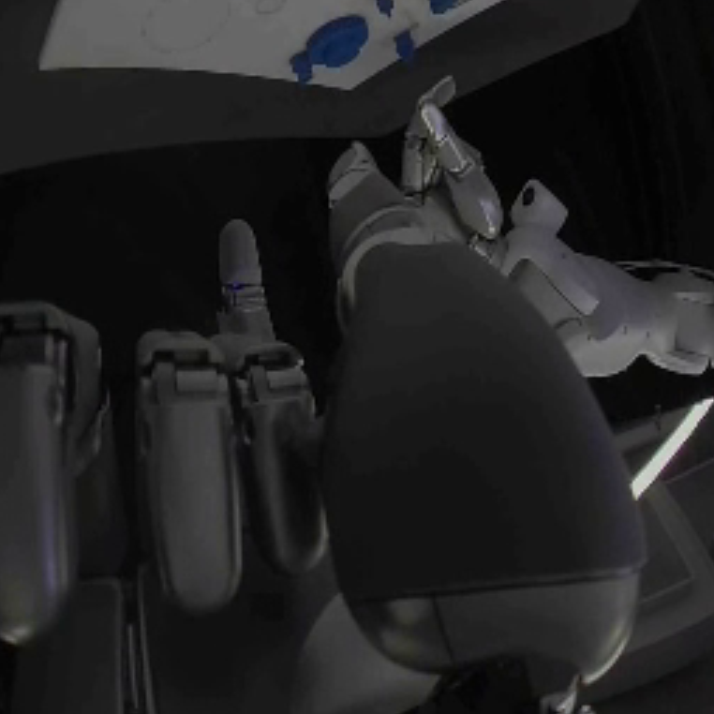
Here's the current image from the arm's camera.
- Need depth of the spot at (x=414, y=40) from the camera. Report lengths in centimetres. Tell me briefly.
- 37.2 centimeters, roughly.
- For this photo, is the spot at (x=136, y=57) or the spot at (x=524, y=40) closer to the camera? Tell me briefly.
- The spot at (x=136, y=57) is the nearer one.
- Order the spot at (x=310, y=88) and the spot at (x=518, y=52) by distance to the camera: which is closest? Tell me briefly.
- It looks like the spot at (x=310, y=88) is nearer.
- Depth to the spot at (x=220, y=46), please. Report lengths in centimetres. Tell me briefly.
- 24.3 centimeters.
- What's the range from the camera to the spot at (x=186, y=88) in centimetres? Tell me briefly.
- About 28.8 centimeters.
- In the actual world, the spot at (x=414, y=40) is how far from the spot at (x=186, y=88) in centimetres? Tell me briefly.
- Straight line: 26.2 centimeters.
